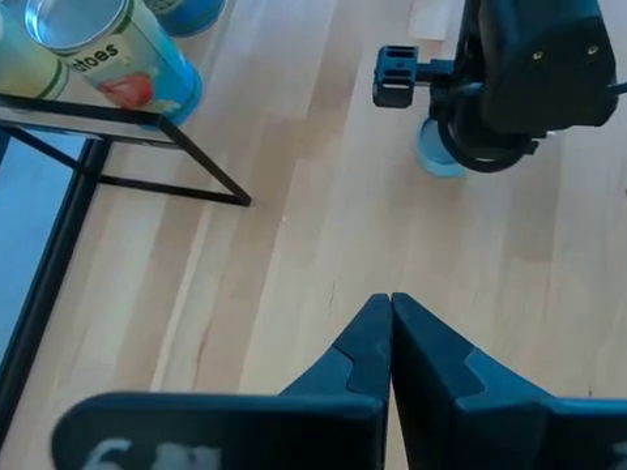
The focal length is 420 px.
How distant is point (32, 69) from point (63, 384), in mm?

322 millimetres

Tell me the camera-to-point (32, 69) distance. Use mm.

361 millimetres

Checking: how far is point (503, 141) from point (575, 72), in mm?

82 millimetres

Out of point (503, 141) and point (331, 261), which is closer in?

point (503, 141)

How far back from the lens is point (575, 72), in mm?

202 millimetres

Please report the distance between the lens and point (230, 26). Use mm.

557 millimetres

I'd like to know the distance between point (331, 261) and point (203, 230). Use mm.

153 millimetres

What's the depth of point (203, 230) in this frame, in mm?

489 millimetres

